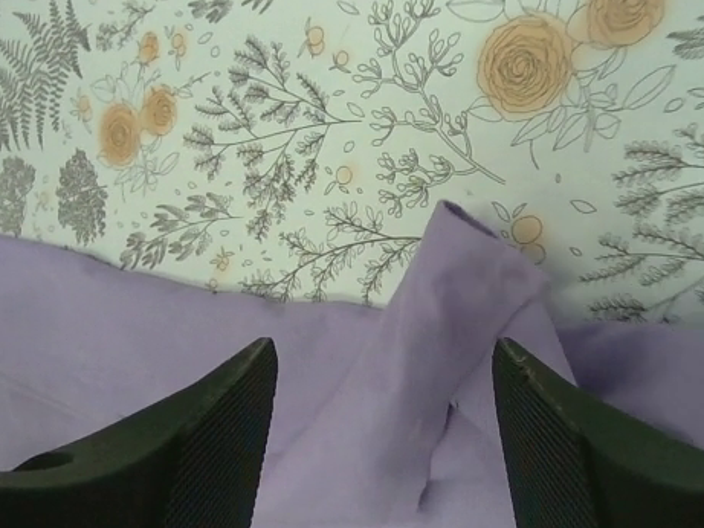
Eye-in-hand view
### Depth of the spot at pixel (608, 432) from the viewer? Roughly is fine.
Around 3 inches

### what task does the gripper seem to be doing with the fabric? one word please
folding

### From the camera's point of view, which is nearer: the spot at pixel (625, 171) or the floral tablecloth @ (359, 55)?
The spot at pixel (625, 171)

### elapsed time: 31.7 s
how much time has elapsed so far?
31.7 s have elapsed so far.

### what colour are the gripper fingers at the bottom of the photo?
the gripper fingers are black.

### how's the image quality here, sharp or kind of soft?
it's a bit soft and grainy, but the main things are still easy to make out.

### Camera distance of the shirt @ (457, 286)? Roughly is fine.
Around 8 inches

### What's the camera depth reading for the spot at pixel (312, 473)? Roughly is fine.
Around 10 inches

